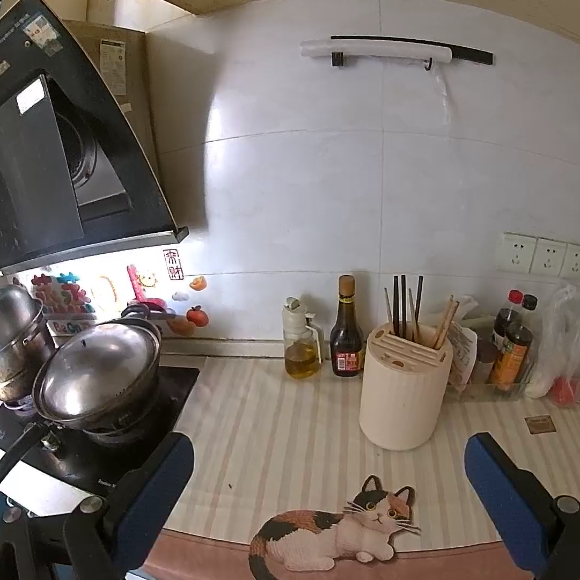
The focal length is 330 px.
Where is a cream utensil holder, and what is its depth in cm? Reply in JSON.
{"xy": [406, 376], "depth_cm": 47.3}
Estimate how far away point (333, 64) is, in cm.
40.0
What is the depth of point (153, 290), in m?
0.725
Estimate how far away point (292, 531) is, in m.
0.460
